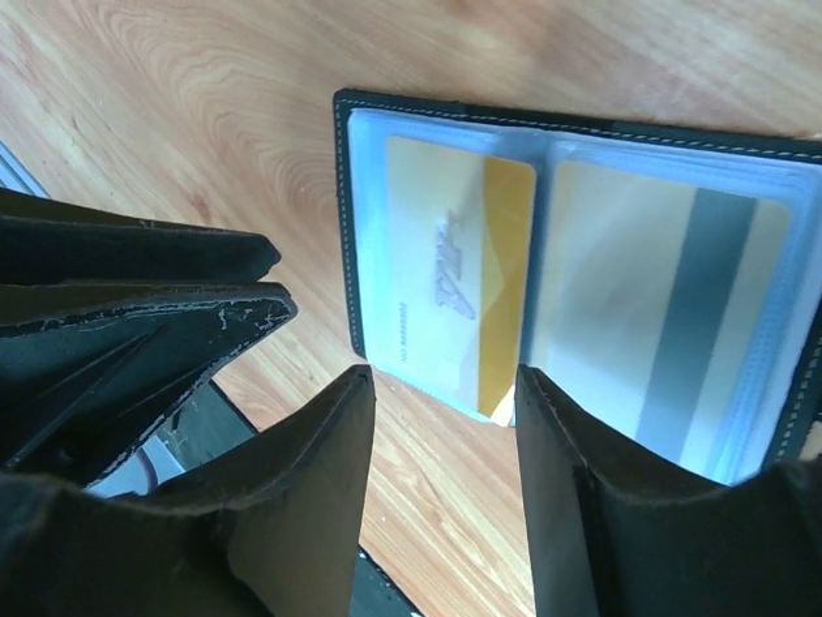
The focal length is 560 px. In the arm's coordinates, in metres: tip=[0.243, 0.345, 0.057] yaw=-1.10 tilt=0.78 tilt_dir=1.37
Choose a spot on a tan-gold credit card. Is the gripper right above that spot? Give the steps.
Tan-gold credit card: at (458, 222)
Where the gripper would land: (493, 331)
Offset right in the picture: about -0.013 m
Offset up in the picture: about 0.032 m
Picture right, in the arm's axes = (cos(yaw), sin(yaw)) = (cos(-1.10), sin(-1.10)) = (0.454, -0.891)
Picture up, in the arm's axes = (-sin(yaw), cos(yaw)) = (0.891, 0.454)
Move = offset right * picture right + offset up * picture up = -0.013 * (0.454, -0.891) + 0.032 * (0.891, 0.454) = (0.023, 0.026) m
Goal = tip + move = (0.243, 0.345) + (0.023, 0.026) = (0.266, 0.371) m
Distance to move = sqrt(0.023^2 + 0.026^2) = 0.035 m
Lined up (within 0.02 m)? 0.035 >= 0.02, so no
